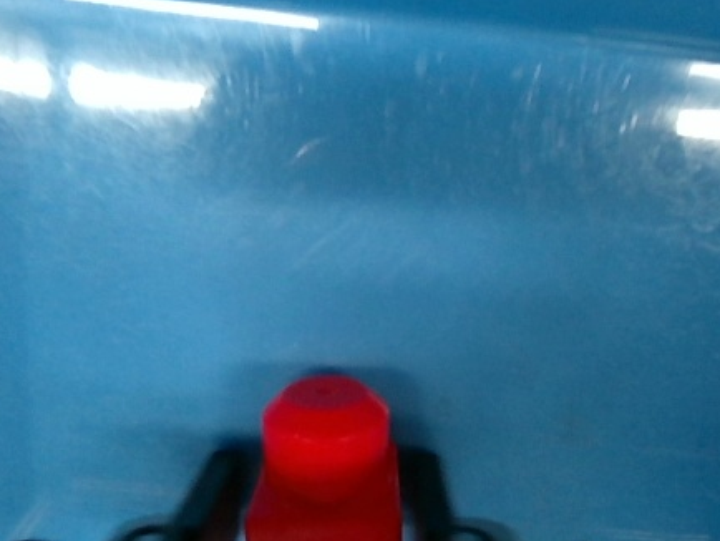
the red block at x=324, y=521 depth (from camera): 12.6 cm
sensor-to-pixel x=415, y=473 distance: 14.8 cm
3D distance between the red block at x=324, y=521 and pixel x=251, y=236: 6.2 cm
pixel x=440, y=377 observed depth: 15.1 cm
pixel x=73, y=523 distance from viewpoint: 16.3 cm
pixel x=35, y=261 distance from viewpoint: 14.5 cm
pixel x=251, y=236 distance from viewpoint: 14.3 cm
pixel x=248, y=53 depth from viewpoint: 13.3 cm
